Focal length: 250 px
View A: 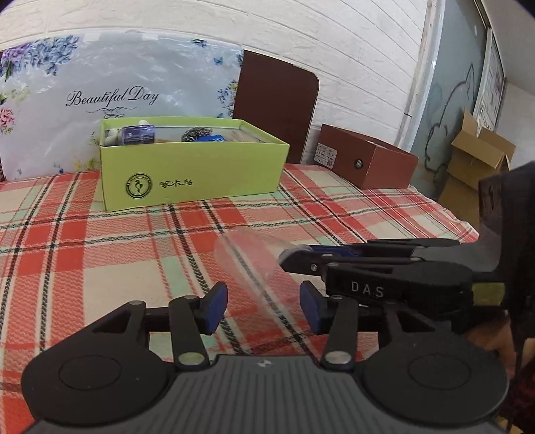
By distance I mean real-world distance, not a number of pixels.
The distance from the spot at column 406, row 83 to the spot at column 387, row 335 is 97.1 cm.
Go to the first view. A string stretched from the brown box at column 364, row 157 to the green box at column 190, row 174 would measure 39.2 cm.
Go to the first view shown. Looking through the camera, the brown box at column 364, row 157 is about 51.5 cm away.
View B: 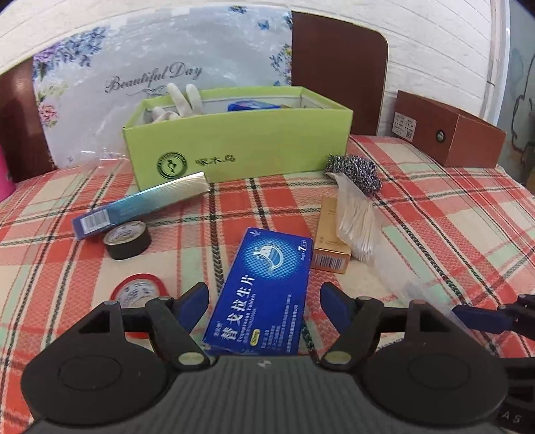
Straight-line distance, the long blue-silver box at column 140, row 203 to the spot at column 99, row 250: 6.4 cm.
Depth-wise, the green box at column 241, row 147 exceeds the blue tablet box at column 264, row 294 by 11.8 cm.
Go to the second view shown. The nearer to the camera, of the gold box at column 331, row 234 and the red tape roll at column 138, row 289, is the red tape roll.
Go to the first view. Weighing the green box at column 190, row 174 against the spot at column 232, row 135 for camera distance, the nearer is the green box at column 190, row 174.
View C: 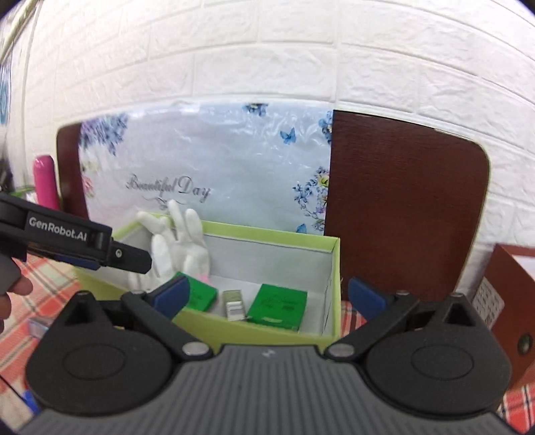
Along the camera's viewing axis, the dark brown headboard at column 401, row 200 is 26.0 cm out.
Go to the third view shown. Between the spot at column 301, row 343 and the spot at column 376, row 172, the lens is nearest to the spot at column 301, row 343.
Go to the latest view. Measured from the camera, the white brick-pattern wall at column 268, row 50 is 26.7 cm away.
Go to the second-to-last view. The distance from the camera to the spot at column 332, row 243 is 19.0 cm.
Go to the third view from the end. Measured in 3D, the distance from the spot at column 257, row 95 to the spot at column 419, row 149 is 86.8 cm.
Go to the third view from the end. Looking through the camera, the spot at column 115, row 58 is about 28.7 cm away.
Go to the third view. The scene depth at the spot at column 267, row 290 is 30.2 cm.
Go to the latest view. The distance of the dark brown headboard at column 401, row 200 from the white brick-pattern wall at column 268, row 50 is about 25.0 cm.
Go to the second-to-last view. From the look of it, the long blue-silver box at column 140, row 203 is 21.3 cm from the camera.
